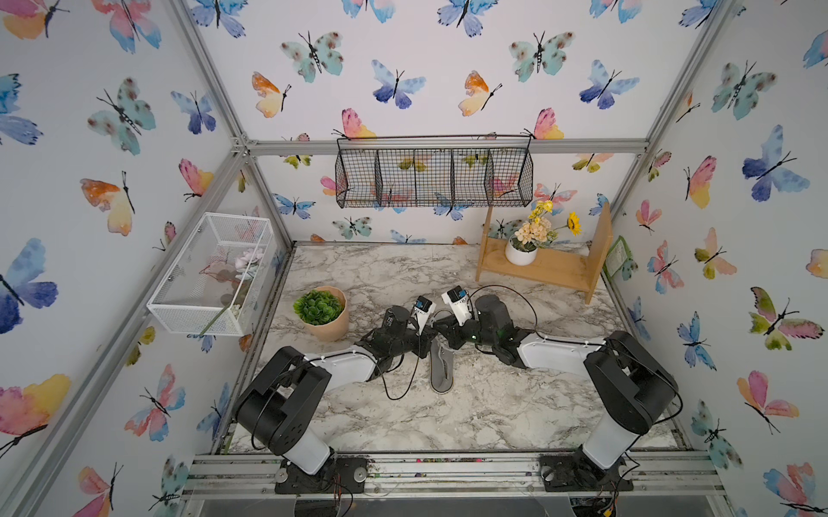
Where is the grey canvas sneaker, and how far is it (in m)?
(441, 359), 0.892 m
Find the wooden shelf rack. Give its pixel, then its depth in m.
(580, 268), 1.065 m
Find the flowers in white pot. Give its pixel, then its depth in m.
(537, 232), 0.924 m
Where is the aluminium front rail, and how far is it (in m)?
(205, 477), 0.763 m
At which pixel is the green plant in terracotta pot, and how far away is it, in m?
(324, 309), 0.905 m
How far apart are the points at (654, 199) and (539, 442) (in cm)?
78.9
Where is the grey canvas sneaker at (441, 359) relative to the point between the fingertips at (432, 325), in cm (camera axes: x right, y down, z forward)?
2.6, 9.8, 1.4
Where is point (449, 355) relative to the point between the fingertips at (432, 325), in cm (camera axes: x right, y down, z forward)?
4.7, 8.8, 2.0
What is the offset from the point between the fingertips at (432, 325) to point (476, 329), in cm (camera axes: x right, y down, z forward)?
10.3, -0.5, -10.3
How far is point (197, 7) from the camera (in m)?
0.720
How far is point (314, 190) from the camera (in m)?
1.094
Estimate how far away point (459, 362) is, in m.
0.935
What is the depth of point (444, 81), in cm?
85.3
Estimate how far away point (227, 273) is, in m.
0.749
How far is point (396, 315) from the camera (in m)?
0.725
